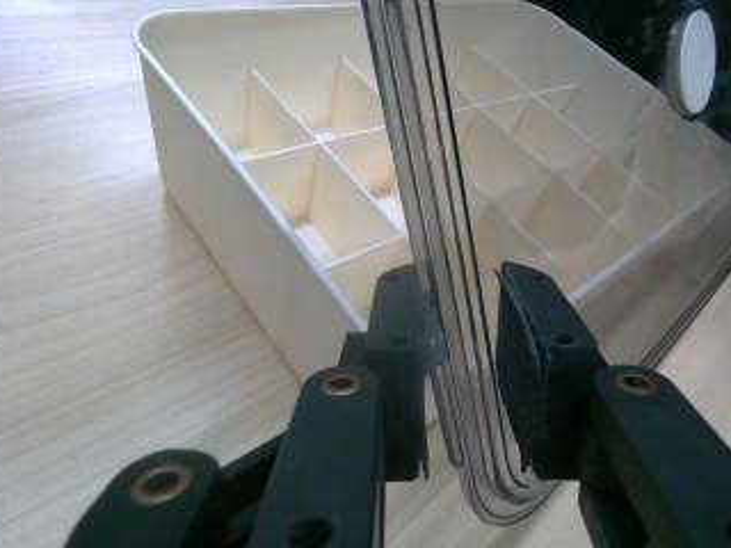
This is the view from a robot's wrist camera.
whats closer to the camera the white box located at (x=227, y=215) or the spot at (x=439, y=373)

The spot at (x=439, y=373) is nearer the lens.

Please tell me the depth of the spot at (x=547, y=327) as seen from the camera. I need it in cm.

The camera is 7.9 centimetres from the spot at (x=547, y=327).

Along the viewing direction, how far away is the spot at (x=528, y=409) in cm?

About 8.1 centimetres.

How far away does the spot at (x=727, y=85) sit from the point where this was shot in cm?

Close to 24.9 centimetres.

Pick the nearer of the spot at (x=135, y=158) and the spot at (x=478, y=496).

The spot at (x=478, y=496) is closer to the camera.

